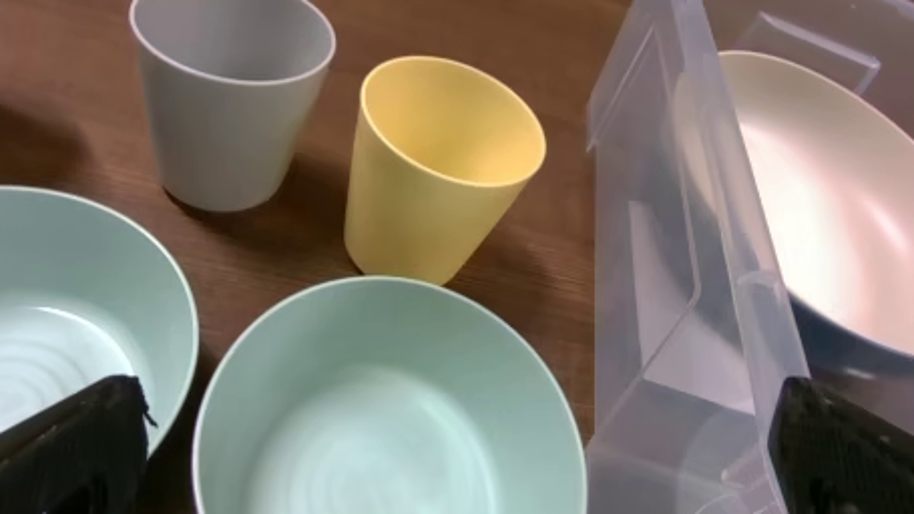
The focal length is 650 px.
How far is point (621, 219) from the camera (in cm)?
32.8
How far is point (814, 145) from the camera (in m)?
0.419
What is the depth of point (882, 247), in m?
0.383
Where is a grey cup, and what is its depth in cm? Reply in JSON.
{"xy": [236, 39], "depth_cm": 29.4}
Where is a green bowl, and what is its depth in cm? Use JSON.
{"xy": [384, 428], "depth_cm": 24.3}
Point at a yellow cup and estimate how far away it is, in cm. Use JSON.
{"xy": [450, 143], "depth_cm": 30.2}
